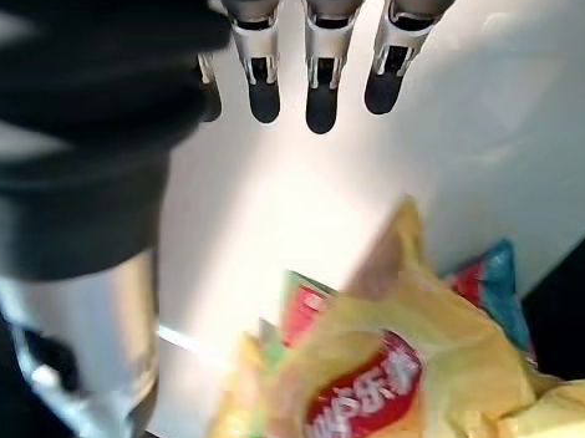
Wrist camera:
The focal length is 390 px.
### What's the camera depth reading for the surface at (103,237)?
Depth: 6.8 cm.

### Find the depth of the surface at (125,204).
Close to 6.7 cm.

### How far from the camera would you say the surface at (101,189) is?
About 6.2 cm from the camera.

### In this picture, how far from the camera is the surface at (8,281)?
Roughly 7.0 cm from the viewpoint.

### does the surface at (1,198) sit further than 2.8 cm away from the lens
Yes.

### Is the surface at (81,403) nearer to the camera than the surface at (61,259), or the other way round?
The surface at (61,259), I think.

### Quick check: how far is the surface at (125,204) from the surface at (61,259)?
About 1.5 cm apart.

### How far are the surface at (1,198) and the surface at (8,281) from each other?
2.1 cm

